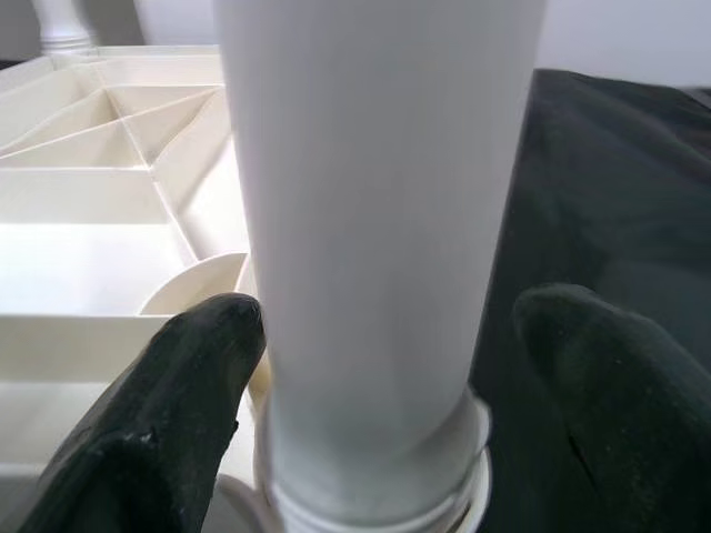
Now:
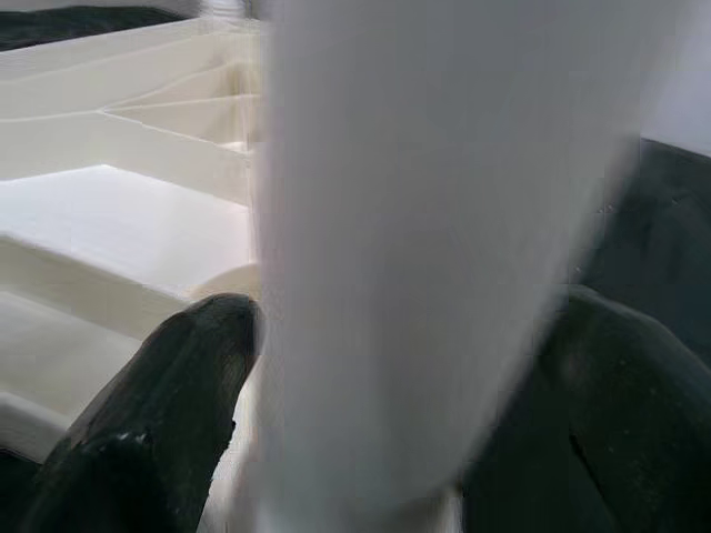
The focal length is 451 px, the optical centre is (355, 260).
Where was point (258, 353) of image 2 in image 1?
moved
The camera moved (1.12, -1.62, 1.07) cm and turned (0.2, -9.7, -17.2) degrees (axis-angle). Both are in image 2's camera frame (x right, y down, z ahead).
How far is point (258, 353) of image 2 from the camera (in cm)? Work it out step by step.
Match in image 1: it moved, so can't triangulate
Estimated depth ≈ 7.8 cm
